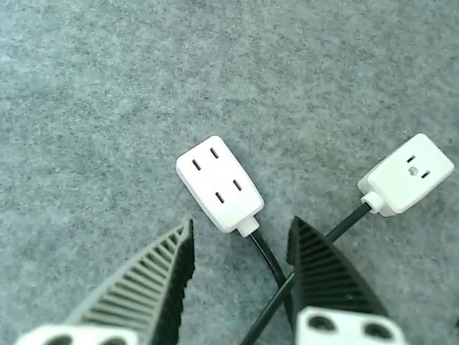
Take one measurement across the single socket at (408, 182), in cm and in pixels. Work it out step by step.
True size ≈ 2.4 cm
Opposite edges: (388, 156), (420, 198)
Size in pixels = √((420 - 388)² + (198 - 156)²) = 53 px
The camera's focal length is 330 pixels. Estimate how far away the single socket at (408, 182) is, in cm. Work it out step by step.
Distance = focal length · true size / size in pixels = 330 · 2.4 / 53 = 14.9 cm
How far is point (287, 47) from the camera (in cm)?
18.5
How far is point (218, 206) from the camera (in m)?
0.14
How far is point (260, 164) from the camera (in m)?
0.17
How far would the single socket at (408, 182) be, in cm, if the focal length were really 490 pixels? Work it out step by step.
Distance = focal length · true size / size in pixels = 490 · 2.4 / 53 = 22.2 cm
